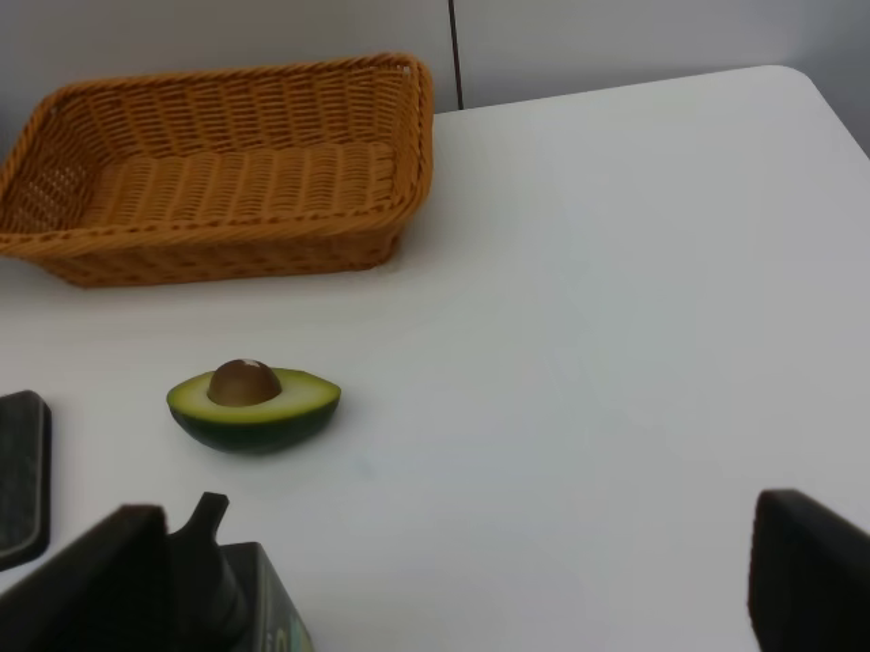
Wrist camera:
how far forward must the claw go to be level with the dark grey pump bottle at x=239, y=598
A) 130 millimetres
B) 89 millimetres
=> A) 130 millimetres
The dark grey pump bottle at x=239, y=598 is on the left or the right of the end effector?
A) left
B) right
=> A) left
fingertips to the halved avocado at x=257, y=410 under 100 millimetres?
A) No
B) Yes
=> A) No
